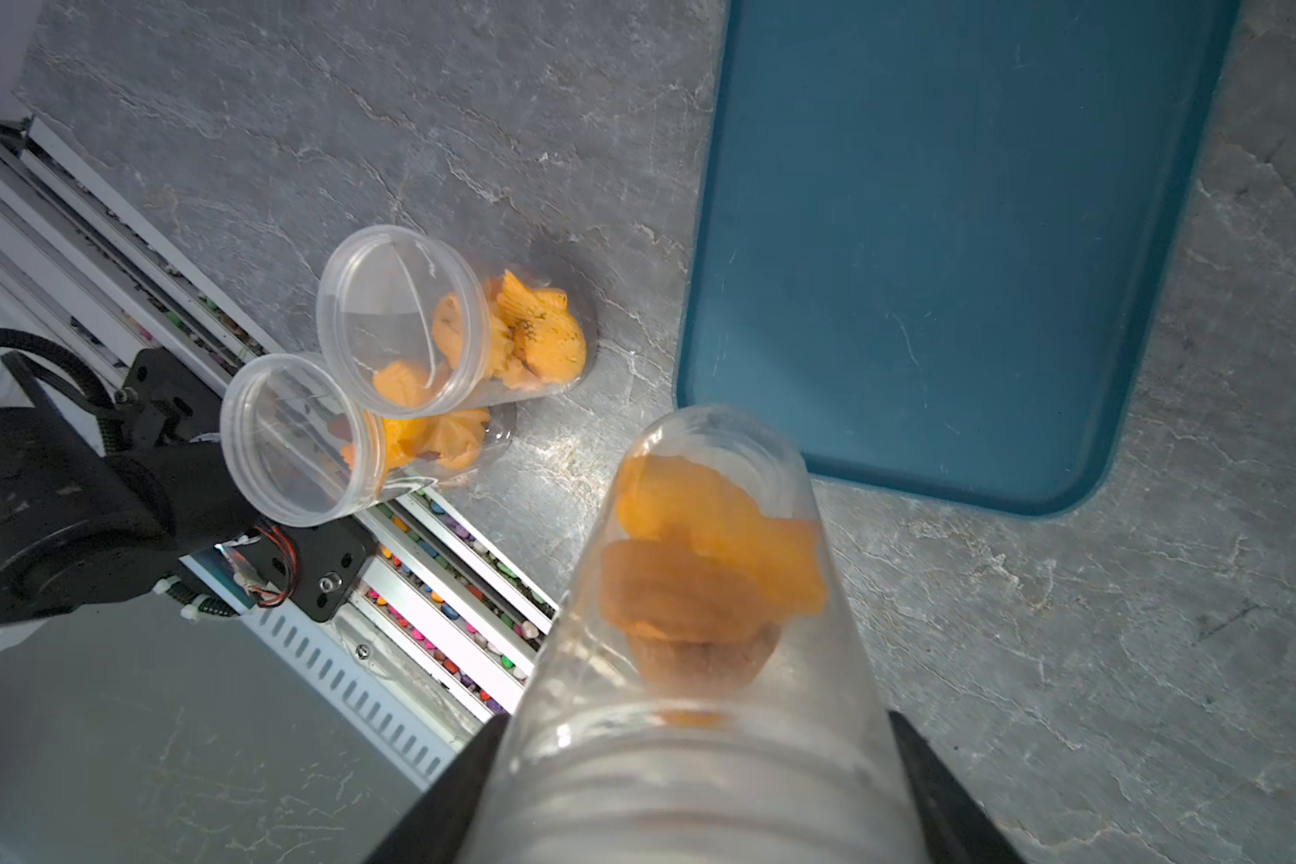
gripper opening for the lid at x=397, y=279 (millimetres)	65
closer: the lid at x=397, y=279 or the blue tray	lid
